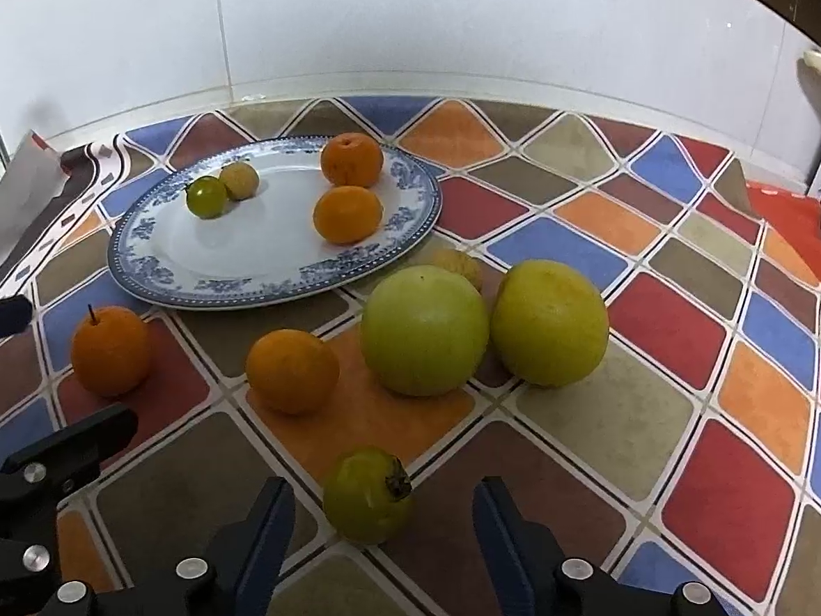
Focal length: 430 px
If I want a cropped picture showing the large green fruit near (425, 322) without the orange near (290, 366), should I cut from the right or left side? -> left
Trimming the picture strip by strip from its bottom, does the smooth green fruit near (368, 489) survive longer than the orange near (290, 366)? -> no
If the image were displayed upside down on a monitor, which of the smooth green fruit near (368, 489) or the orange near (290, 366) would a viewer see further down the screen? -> the orange
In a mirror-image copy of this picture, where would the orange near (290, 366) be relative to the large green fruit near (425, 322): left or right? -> right
